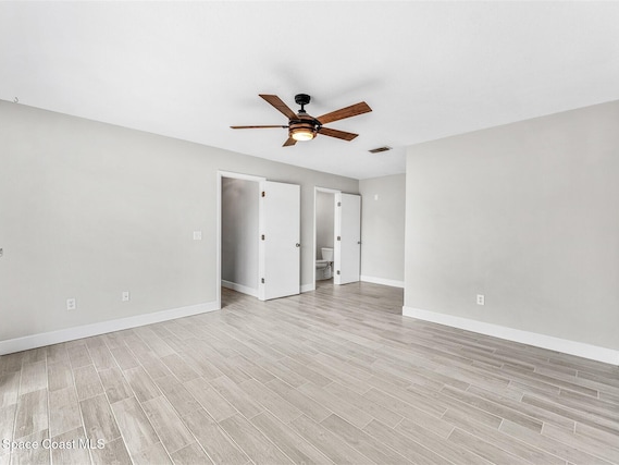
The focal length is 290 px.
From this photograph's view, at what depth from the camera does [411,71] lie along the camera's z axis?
7.18ft

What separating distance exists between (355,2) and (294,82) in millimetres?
883

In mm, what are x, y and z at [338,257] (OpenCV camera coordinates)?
(641, 548, 6382)

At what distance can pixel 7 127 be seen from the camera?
276 cm

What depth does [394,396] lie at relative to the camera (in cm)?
214

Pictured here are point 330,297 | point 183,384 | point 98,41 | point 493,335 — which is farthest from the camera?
point 330,297

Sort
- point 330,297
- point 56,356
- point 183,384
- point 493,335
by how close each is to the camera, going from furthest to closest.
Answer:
point 330,297
point 493,335
point 56,356
point 183,384

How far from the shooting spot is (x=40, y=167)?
9.61 feet

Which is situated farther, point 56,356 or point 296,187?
point 296,187

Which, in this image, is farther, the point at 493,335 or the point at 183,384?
the point at 493,335

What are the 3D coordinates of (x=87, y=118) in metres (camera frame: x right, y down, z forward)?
(-2.45, -1.26, 3.19)

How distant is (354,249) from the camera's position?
6.65 meters

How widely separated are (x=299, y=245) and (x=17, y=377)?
3.87 metres

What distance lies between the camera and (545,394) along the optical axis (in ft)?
7.20

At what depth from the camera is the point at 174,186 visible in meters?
3.86

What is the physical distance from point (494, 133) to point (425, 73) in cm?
171

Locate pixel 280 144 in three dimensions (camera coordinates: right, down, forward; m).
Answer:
(-0.41, -1.23, 4.06)

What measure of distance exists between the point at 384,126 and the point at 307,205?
2522 mm

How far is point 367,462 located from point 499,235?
287cm

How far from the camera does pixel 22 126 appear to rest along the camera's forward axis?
9.30 feet

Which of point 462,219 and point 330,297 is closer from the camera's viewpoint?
point 462,219

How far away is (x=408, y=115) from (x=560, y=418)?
276cm

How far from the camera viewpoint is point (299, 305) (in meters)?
4.63
